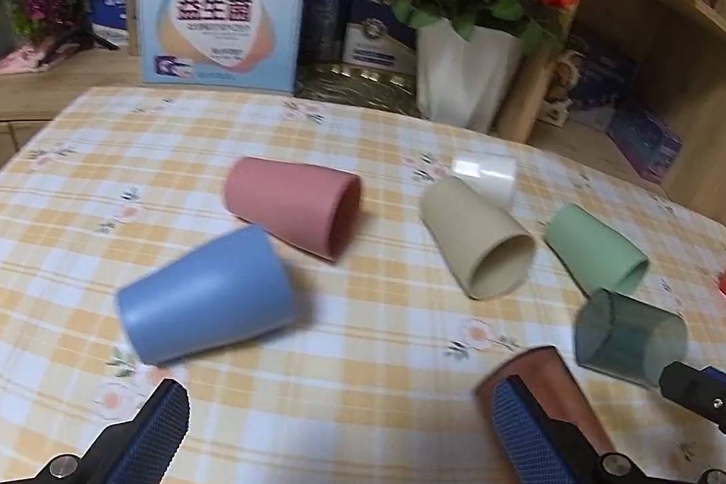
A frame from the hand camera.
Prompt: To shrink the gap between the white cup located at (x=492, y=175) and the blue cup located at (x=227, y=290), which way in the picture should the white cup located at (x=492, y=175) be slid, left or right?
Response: left

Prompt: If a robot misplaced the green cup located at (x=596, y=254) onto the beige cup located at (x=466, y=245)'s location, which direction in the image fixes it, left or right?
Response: right

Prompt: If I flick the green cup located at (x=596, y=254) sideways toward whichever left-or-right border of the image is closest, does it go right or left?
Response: right

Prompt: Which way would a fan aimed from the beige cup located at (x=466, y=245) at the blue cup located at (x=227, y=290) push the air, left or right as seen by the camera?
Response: left

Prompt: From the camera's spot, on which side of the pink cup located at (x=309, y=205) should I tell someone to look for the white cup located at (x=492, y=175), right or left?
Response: right

